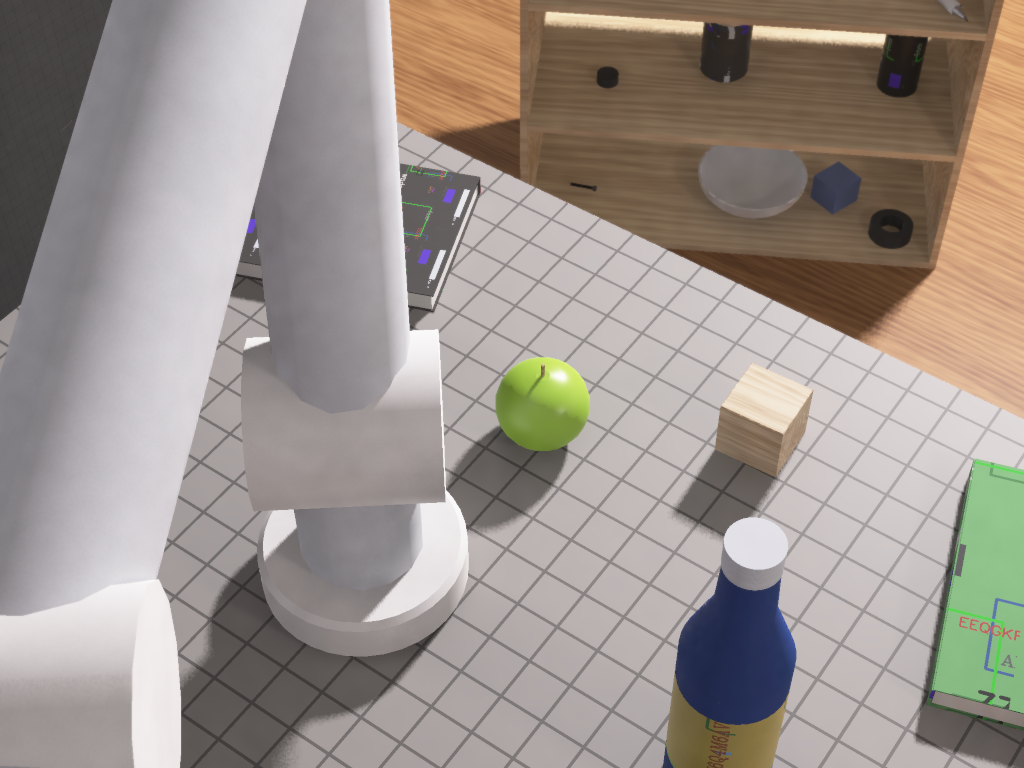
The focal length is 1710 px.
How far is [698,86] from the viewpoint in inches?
85.85

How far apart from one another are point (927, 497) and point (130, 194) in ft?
2.095

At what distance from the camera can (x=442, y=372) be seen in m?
1.179

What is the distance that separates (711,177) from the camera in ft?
7.608

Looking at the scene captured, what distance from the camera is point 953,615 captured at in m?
1.025

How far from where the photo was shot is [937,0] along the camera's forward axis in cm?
199.3

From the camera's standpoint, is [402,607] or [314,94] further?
[402,607]

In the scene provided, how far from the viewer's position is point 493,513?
3.606 ft

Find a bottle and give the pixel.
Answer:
(734, 660)

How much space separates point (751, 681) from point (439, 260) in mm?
480

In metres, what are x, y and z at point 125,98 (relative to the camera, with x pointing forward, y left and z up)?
(0.653, 0.148, 0.109)

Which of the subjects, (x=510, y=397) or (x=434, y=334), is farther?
(x=510, y=397)

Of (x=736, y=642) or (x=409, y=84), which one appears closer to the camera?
(x=736, y=642)

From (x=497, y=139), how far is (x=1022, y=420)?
4.474ft

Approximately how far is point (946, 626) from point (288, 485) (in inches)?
15.85

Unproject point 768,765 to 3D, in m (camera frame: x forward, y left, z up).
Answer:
(0.922, -0.139, -0.206)

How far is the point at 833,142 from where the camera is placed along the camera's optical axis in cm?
210.9

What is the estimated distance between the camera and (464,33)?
8.423ft
